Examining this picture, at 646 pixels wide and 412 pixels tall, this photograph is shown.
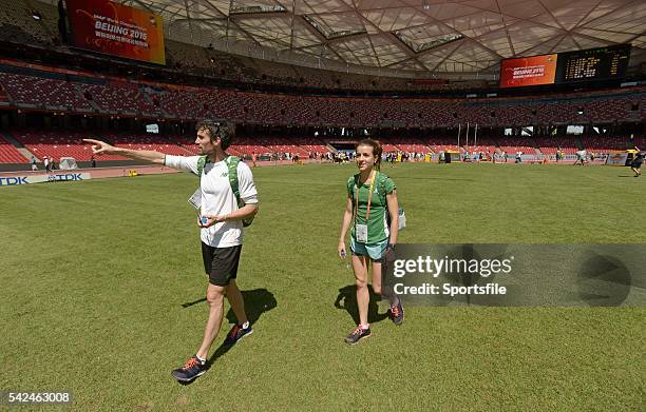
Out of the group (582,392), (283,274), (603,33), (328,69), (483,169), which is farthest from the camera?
(328,69)

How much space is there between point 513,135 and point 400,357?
7124 centimetres

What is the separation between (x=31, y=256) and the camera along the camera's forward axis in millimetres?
6125

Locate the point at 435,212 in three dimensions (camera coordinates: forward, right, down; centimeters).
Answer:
(965, 341, 19)

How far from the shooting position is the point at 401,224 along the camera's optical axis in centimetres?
362

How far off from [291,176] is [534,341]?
20.8 m

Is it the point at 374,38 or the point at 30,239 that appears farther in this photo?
the point at 374,38

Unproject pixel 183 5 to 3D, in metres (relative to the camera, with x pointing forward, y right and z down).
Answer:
(38.53, -16.93, -24.27)

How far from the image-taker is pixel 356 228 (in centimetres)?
338

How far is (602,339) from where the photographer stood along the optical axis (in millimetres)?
3254

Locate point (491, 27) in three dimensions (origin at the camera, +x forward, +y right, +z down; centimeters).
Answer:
(4144, 2191, -2322)

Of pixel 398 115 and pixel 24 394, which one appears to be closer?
pixel 24 394

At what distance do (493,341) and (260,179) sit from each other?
62.1 ft

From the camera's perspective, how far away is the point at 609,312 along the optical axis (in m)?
3.80

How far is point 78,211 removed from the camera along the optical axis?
34.3ft

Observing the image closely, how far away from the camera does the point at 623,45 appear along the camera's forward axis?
147 feet

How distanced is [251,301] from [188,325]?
34.0 inches

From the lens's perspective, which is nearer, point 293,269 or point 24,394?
point 24,394

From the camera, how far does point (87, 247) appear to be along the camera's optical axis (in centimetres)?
671

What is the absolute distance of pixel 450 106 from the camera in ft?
218

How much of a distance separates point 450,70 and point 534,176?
165ft

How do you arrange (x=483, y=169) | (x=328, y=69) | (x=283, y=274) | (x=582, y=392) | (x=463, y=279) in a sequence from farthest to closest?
1. (x=328, y=69)
2. (x=483, y=169)
3. (x=283, y=274)
4. (x=463, y=279)
5. (x=582, y=392)

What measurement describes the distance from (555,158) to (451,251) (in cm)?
5249
